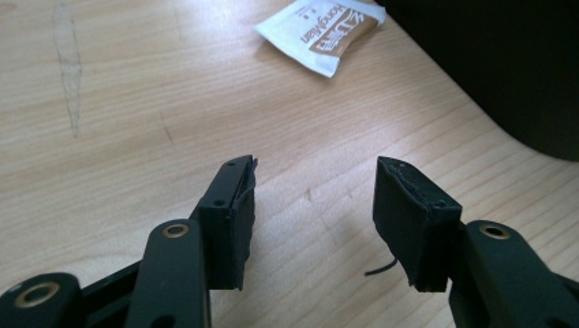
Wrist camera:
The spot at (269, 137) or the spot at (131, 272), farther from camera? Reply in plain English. That would be the spot at (269, 137).
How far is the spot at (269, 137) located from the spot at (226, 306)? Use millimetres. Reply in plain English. Roughly 70 millimeters.
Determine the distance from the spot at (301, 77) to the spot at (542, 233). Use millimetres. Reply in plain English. Just about 126 millimeters.
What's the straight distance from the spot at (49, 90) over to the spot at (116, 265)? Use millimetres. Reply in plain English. It's about 90 millimeters.
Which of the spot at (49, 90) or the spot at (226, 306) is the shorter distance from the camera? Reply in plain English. The closer one is the spot at (226, 306).
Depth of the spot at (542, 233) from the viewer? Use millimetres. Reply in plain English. The spot at (542, 233) sits about 122 millimeters away.
